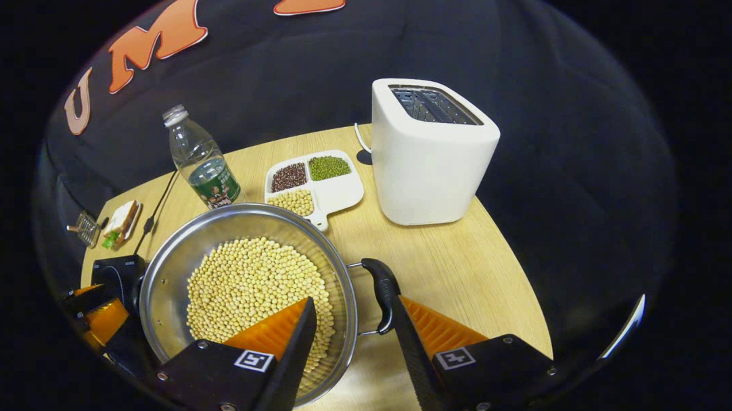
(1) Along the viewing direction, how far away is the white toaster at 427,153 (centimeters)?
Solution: 19 centimeters
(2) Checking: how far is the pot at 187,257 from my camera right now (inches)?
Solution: 9 inches
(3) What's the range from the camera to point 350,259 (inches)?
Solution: 10 inches
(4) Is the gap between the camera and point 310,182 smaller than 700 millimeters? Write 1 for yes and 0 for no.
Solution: 1
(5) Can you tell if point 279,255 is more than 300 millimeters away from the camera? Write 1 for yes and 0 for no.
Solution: 0
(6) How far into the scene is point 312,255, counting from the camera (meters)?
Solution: 0.24 meters
